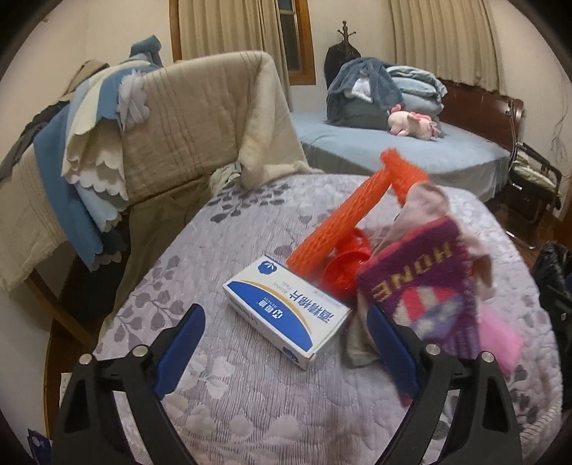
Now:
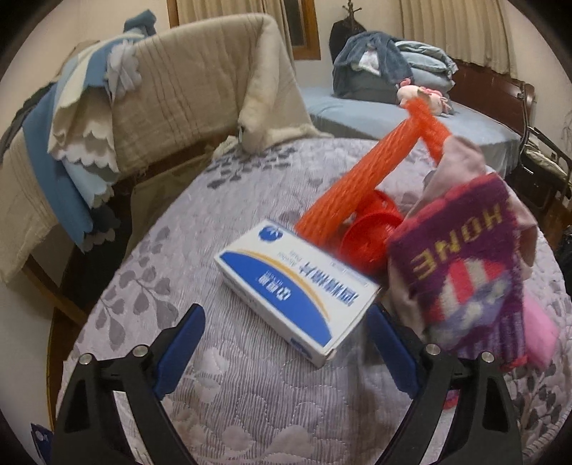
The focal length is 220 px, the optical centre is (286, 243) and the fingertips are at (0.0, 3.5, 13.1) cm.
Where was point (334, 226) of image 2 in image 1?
[317, 262]
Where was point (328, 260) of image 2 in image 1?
[311, 288]
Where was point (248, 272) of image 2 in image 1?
[250, 297]
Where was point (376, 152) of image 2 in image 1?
[352, 201]
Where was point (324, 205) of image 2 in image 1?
[309, 244]
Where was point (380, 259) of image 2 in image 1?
[353, 287]
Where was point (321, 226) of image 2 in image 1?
[306, 263]
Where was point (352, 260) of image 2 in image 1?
[331, 288]
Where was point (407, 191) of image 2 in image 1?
[386, 225]
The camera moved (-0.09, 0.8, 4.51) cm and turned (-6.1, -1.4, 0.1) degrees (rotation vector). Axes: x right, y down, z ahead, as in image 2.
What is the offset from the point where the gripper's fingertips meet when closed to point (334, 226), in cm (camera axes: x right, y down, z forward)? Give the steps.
Same point in image 1: (317, 262)
Lens distortion: small
With the camera's turn undone = (317, 262) rotated by (6.1, 1.4, -0.1) degrees = (322, 238)
Shift in x = 322 - 334 = -12 px
Pixels from centre = 322 - 286 = 36 px
Depth = (focal length * move right - pixels from centre * move ahead) / shift = (220 * (-0.09) - 36 * 4.51) / (-12) = (-19.8 - 162.36) / (-12) = -182.16 / (-12) = 15.2 cm
Right of the camera = (x - centre x) * depth / focal length = (334 - 286) * 15.2 / 220 = 3.3 cm
Down from the camera = (y - centre y) * depth / focal length = (226 - 243) * 15.2 / 220 = -1.2 cm
From the fingertips = (right, down, depth) - fingertips = (3.3, -1.2, 15.2) - (0.0, 3.5, 13.1) = (3.3, -4.7, 2.1) cm
Between the fingers? no
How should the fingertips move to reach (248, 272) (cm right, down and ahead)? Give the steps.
Same point in image 1: (250, 297)
Lens distortion: small
With the camera's turn undone = (250, 297) rotated by (6.1, 1.4, -0.1) degrees = (256, 273)
Shift in x = 256 - 248 = 8 px, too small to triangulate
Depth ~ 14.0 cm
Right of the camera = (x - centre x) * depth / focal length = (248 - 286) * 14.0 / 220 = -2.4 cm
Down from the camera = (y - centre y) * depth / focal length = (272 - 243) * 14.0 / 220 = 1.8 cm
From the fingertips = (right, down, depth) - fingertips = (-2.4, 1.8, 14.0) - (0.0, 3.5, 13.1) = (-2.4, -1.7, 0.9) cm
Between the fingers? maybe
